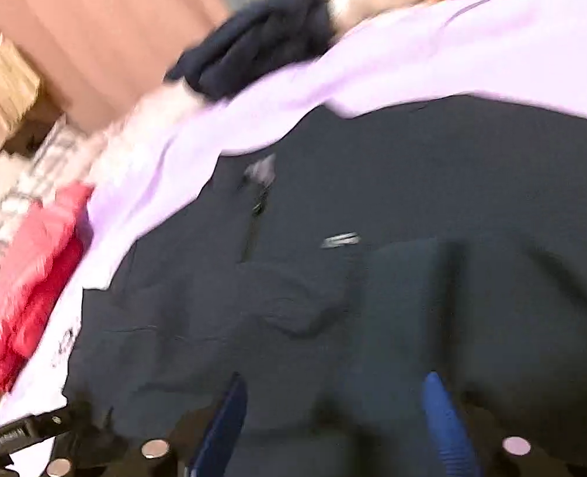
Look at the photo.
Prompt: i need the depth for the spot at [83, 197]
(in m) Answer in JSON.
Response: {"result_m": 0.745}

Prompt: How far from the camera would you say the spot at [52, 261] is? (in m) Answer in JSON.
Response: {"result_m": 0.640}

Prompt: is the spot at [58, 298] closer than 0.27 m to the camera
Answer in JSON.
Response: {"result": false}

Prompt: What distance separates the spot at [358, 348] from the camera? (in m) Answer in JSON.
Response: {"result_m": 0.177}

